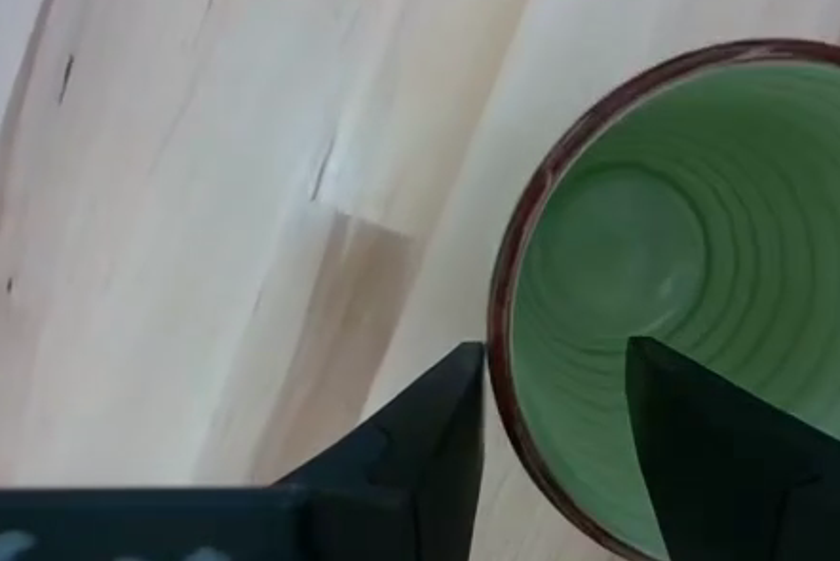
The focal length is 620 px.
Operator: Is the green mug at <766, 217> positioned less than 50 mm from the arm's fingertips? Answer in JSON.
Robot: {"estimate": false}
